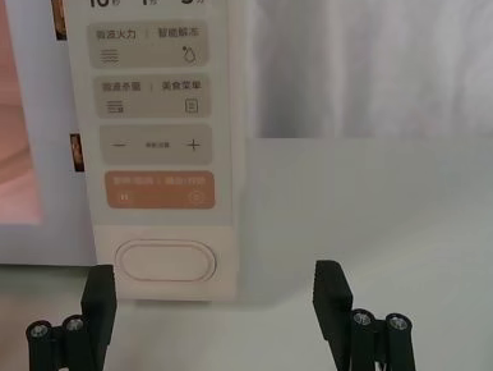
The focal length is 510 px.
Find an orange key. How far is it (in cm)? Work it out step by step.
Position in the image: (162, 191)
Edges: (106, 189), (213, 189)
Apparent span = 213 - 106 = 107 px
Physical span: about 5.8 cm
Depth = focal length * physical span / apparent span = 510 * 5.8 / 107 = 27.6 cm
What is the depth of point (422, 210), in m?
0.399
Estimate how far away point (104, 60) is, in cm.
24.8
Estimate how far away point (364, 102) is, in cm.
59.4
